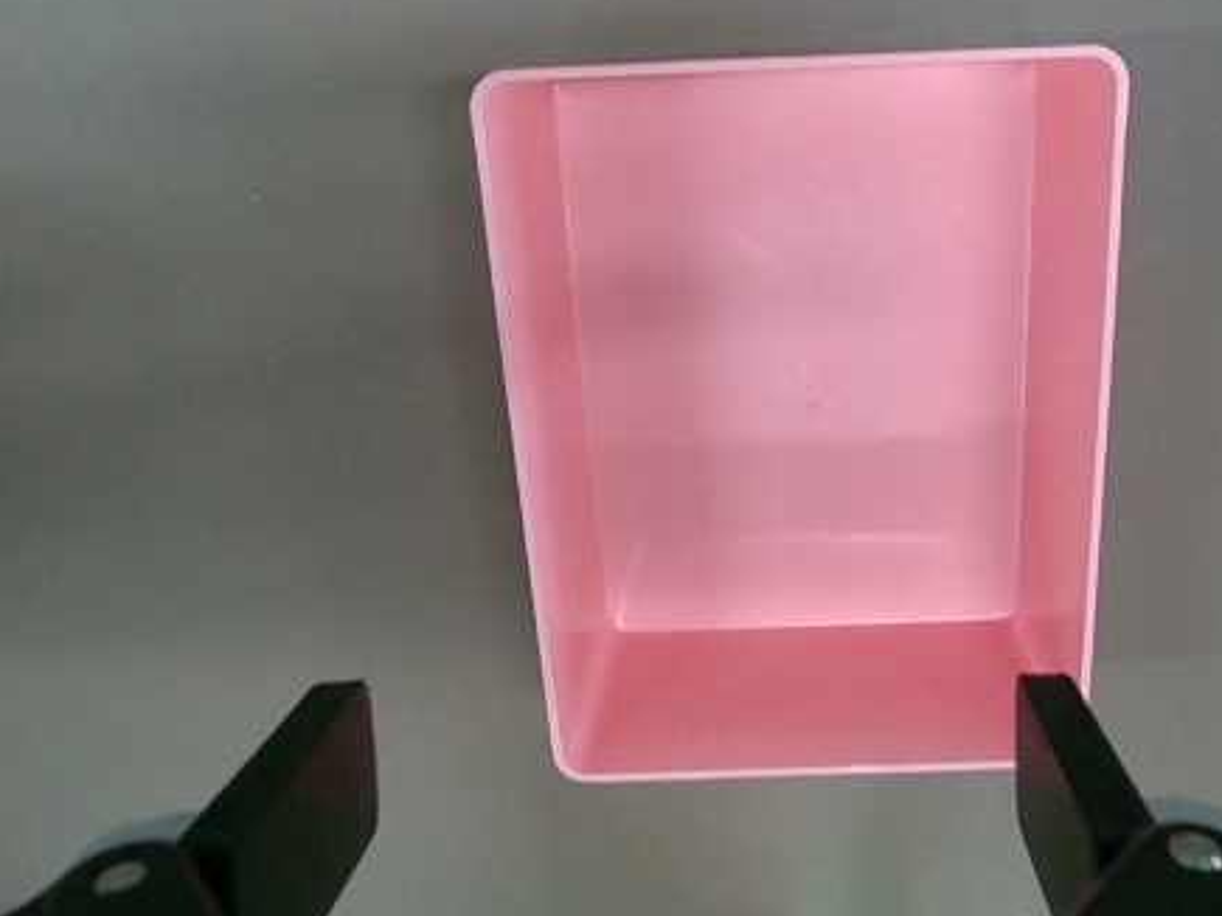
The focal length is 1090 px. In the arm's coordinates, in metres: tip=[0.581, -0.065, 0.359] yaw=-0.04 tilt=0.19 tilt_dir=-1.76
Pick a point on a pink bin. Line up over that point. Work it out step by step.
Pink bin: at (807, 288)
Going straight down, the gripper lands at: (758, 193)
Offset right in the image ≈ 0.023 m
Offset up in the image ≈ -0.047 m
Image right, in the arm's axes = (cos(yaw), sin(yaw)) = (cos(-0.04), sin(-0.04)) = (0.999, -0.040)
Image up, in the arm's axes = (-sin(yaw), cos(yaw)) = (0.040, 0.999)
Move = offset right * image right + offset up * image up = 0.023 * (0.999, -0.040) + (-0.047) * (0.040, 0.999) = (0.021, -0.048) m
New position = tip + move = (0.581, -0.065) + (0.021, -0.048) = (0.602, -0.113) m
Length of the move = sqrt(0.021^2 + (-0.048)^2) = 0.052 m
Lined up before moving (within 0.02 m)? 0.052 >= 0.02, so no
